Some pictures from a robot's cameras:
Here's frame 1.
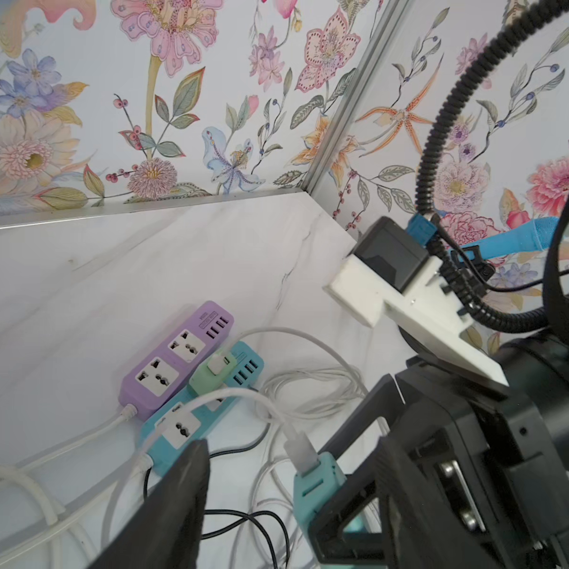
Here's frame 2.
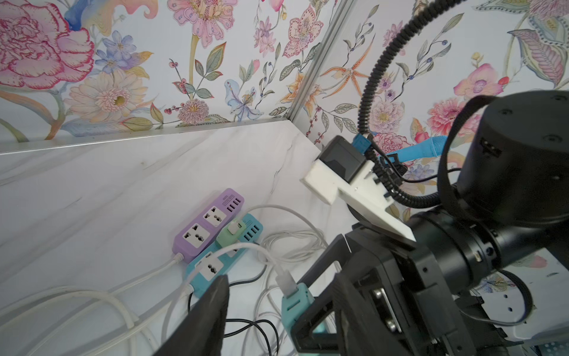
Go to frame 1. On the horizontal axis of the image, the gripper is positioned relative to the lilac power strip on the right.
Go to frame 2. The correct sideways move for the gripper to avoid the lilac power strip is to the right.
